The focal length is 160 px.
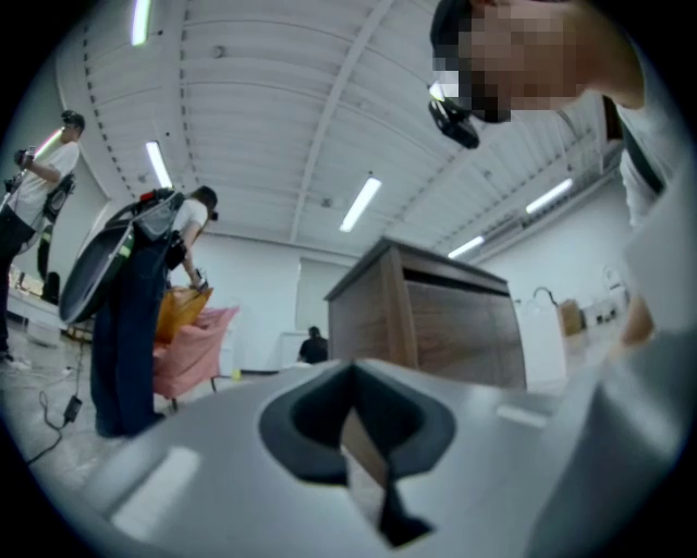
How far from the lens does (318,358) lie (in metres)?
1.844

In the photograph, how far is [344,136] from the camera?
65.49 inches

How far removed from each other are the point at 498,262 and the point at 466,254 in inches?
36.45

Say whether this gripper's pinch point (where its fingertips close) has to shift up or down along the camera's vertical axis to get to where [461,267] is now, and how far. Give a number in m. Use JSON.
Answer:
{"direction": "up", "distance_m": 0.088}

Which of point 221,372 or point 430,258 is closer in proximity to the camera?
point 430,258

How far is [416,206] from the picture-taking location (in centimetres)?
258.4

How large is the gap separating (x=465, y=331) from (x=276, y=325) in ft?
10.301

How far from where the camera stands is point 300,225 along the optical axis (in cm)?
319.1

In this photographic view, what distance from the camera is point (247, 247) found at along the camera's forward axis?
310.6cm

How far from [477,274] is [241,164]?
291.3 cm

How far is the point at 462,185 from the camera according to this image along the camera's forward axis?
2.275 m

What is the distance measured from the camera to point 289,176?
2.138m

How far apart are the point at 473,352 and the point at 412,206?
9.555ft

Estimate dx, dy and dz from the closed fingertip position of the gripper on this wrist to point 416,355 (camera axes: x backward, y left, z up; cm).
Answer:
(-14.3, -10.7, -7.7)

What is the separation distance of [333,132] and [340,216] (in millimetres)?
1546

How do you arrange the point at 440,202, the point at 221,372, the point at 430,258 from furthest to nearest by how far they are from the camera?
the point at 440,202, the point at 221,372, the point at 430,258

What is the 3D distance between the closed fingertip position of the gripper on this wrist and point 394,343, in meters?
0.201

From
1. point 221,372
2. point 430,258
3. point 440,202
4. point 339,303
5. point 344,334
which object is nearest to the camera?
point 430,258

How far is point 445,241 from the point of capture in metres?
3.790

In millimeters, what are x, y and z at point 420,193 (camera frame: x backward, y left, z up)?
(-2482, -1226, 1475)

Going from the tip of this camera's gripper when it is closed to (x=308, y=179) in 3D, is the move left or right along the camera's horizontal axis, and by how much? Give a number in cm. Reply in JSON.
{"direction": "left", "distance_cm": 58.2}

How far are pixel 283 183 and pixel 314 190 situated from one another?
49.6 centimetres

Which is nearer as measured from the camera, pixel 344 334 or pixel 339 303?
pixel 344 334

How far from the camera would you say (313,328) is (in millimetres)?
2203

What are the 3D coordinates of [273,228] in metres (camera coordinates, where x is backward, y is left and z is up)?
(-3.216, 1.603, 1.089)

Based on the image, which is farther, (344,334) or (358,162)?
(358,162)

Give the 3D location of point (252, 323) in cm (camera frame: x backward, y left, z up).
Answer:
(-270.1, 178.8, -80.7)
